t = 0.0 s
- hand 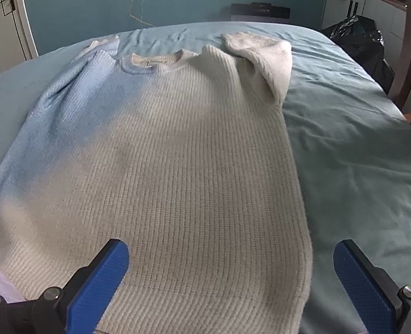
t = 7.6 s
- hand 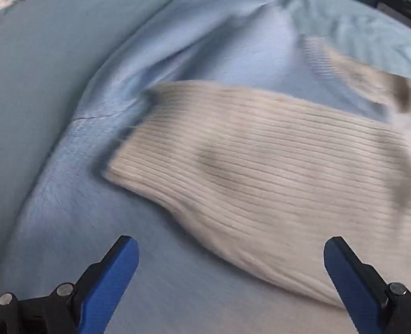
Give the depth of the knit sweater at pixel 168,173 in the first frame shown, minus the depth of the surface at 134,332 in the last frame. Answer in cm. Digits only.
9.9
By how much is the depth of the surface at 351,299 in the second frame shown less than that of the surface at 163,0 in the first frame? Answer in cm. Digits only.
125.9
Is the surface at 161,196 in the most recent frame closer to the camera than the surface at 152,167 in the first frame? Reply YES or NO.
YES
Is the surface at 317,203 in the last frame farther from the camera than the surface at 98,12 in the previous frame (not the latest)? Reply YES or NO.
NO
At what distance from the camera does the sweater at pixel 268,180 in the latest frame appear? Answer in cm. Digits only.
24.5
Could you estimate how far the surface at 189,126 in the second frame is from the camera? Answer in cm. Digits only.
26.8
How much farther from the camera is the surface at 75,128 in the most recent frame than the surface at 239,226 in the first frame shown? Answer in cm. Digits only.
6.4
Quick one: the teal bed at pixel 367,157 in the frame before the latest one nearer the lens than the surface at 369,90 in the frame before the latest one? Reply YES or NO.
YES
